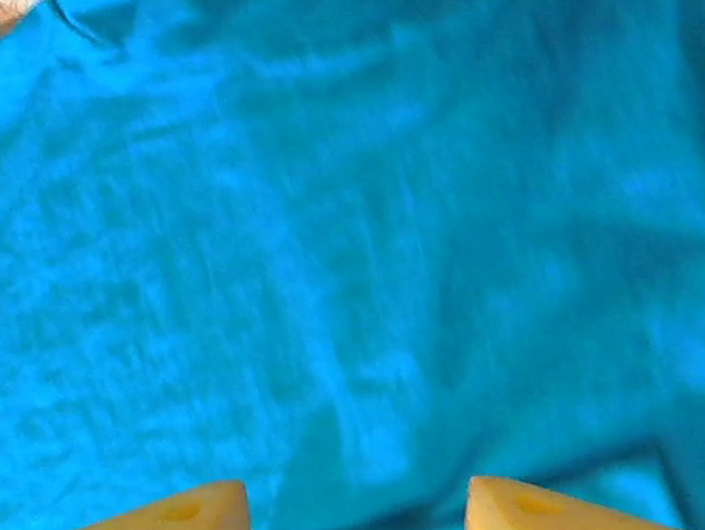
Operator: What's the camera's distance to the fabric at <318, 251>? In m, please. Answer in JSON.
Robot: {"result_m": 0.203}
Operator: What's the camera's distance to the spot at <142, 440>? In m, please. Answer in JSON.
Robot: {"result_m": 0.244}
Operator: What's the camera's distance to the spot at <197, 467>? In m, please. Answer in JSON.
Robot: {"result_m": 0.235}
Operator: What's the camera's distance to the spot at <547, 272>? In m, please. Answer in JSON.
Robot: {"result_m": 0.178}
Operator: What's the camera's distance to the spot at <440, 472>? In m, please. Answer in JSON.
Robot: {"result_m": 0.198}
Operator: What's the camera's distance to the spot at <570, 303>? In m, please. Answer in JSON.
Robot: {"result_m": 0.177}
